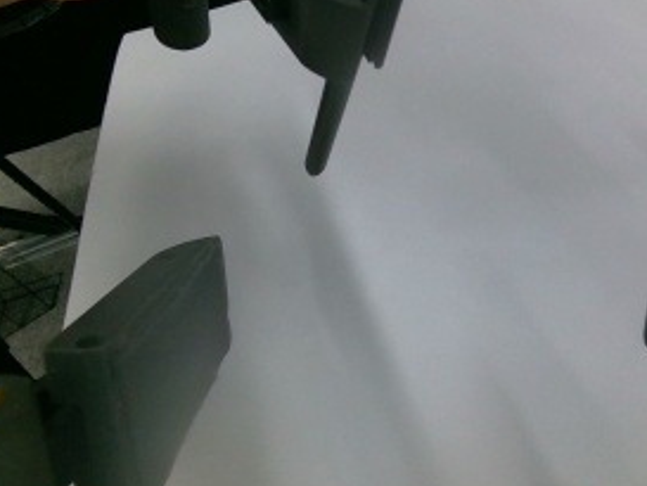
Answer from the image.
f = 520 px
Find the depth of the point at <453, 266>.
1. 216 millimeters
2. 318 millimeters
1

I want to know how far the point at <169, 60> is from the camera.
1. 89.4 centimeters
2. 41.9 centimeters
2

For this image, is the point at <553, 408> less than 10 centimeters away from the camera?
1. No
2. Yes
1

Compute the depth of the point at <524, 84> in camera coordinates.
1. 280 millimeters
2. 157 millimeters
1

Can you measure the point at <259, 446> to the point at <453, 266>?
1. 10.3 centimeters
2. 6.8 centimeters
1

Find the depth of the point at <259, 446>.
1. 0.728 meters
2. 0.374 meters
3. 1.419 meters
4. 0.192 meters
4

